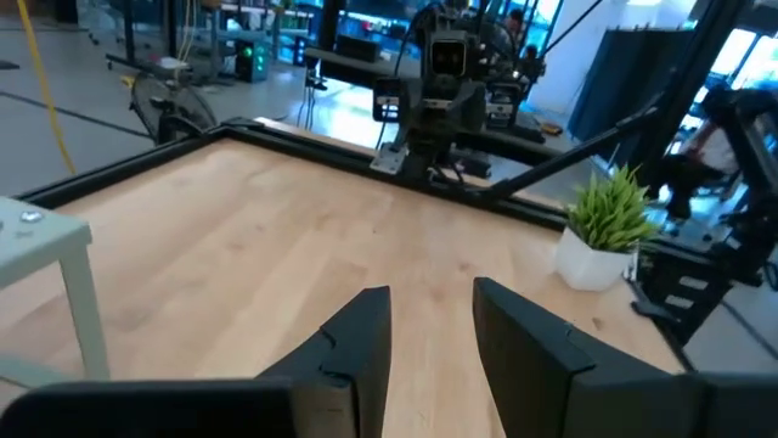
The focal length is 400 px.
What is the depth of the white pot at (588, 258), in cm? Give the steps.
Real size: about 9.5 cm
Edges: (554, 251), (620, 275)
Size in the image = sqrt((620 - 554)^2 + (275 - 251)^2) = 70 px
Depth = focal length * real size / size in the image = 400 * 9.5 / 70 = 54.3 cm
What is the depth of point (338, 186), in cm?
65.9
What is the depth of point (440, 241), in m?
0.574
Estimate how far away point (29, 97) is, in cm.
276.3
